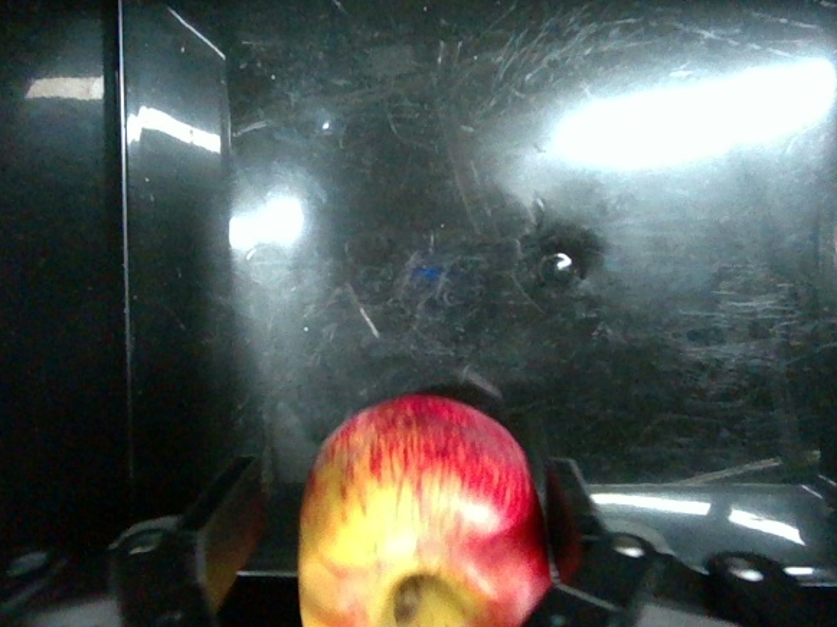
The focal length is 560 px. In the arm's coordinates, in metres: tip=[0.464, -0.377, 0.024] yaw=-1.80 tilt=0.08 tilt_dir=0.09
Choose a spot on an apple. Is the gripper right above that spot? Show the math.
Apple: pixel (418, 512)
Spot straight below the gripper: (403, 498)
Error right in the picture ≈ 0.008 m
Error up in the picture ≈ 0.015 m (measured parallel to the ground, though from here the point appears below the landing spot)
Picture right, in the arm's axes = (cos(yaw), sin(yaw)) = (cos(-1.80), sin(-1.80)) = (-0.227, -0.974)
Picture up, in the arm's axes = (-sin(yaw), cos(yaw)) = (0.974, -0.227)
Move = error right × picture right + error up × picture up = 0.008 × (-0.227, -0.974) + 0.015 × (0.974, -0.227) = (0.013, -0.011) m
New position = tip + move = (0.464, -0.377) + (0.013, -0.011) = (0.477, -0.388) m
Distance to move = √(0.013² + (-0.011)²) = 0.017 m
Lined up (within 0.02 m)? 0.017 < 0.02, so yes
